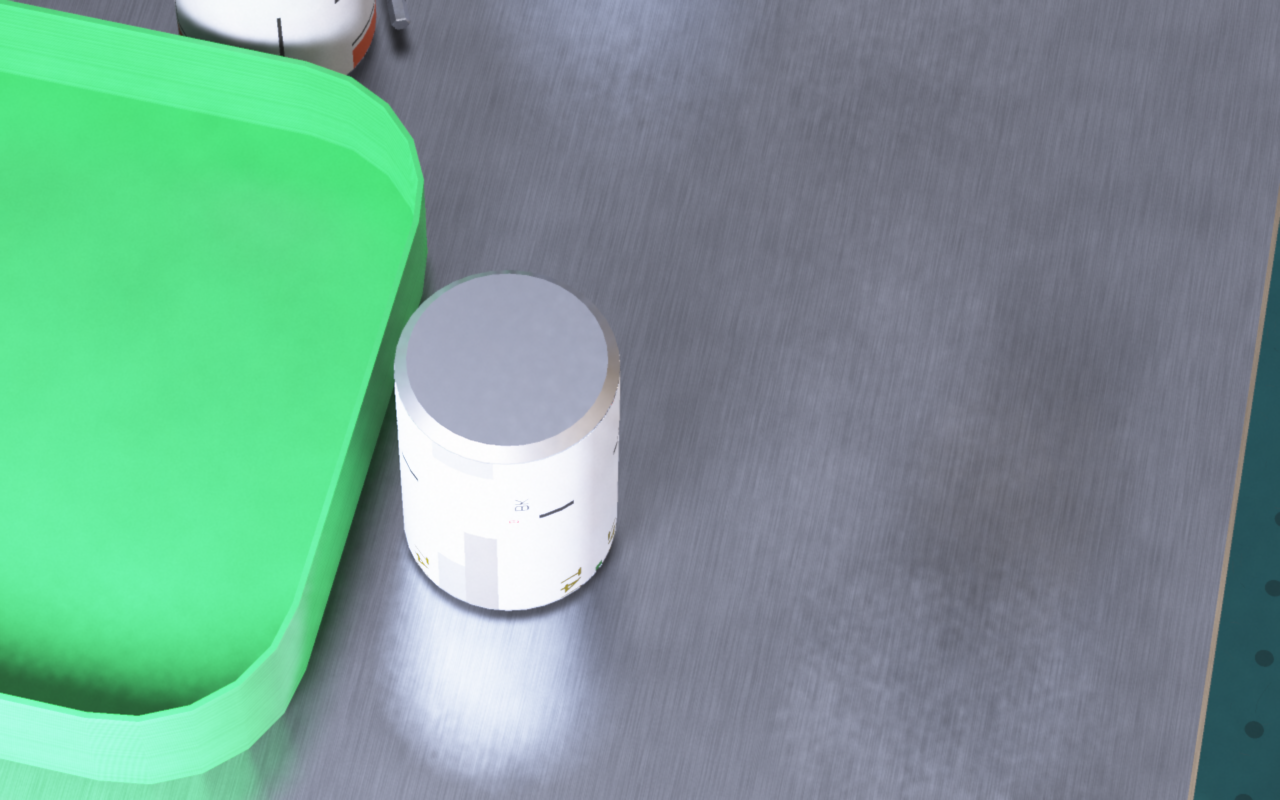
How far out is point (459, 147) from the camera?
5.053ft

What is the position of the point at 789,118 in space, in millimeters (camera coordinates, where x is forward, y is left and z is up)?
(1549, -55, 104)

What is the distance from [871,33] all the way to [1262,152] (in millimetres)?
152

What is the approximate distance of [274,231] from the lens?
4.975 ft

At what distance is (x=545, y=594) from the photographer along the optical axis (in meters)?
1.43

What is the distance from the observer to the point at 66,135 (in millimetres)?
1536

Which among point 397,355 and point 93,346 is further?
point 93,346

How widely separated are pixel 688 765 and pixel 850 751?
0.06 m

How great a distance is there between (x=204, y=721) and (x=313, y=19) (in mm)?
276

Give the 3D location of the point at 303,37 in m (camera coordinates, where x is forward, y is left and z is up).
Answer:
(1.514, 0.122, 0.131)

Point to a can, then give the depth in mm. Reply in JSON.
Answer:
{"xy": [508, 438], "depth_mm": 1351}

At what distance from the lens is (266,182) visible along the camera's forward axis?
152.7 centimetres

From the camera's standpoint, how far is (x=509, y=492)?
1367 mm

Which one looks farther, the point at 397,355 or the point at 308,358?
the point at 308,358

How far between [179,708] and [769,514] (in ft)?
0.74

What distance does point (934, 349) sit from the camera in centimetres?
149.9

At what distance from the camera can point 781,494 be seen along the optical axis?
146.8 cm
